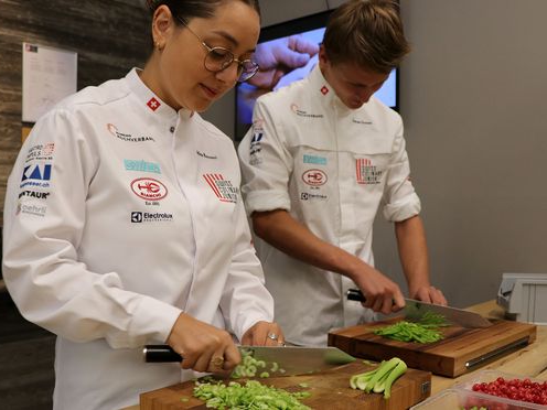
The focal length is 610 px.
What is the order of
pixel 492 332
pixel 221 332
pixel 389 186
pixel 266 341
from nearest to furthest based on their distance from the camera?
pixel 221 332 → pixel 266 341 → pixel 492 332 → pixel 389 186

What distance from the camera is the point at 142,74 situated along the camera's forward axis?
1.27 metres

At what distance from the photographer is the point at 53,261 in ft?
3.30

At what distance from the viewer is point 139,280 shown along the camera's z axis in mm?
1129

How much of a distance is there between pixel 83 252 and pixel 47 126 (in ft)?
0.77

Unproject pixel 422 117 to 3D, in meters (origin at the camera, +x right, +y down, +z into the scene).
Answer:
(0.68, -0.40, 2.78)

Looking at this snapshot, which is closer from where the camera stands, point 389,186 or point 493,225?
point 389,186

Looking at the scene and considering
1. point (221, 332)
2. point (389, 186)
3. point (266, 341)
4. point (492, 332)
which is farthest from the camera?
point (389, 186)

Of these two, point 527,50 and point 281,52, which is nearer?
point 527,50

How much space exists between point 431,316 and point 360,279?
24cm

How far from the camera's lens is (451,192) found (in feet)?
8.84

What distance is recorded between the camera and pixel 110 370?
1138 mm

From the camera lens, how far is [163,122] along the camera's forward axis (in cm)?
124

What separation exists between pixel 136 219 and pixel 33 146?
0.22 meters

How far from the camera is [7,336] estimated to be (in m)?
2.93

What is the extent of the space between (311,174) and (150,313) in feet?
3.01

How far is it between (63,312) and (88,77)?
2.62 m

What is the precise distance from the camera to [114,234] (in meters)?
1.10

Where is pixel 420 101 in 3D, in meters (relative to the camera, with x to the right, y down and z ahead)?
(0.67, -0.47, 2.78)

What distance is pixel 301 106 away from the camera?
74.0 inches

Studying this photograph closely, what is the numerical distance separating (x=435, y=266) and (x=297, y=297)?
1094 millimetres

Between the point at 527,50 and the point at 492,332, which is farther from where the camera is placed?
the point at 527,50

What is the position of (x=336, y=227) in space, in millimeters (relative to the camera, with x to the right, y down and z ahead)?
(193, 69, 1867)
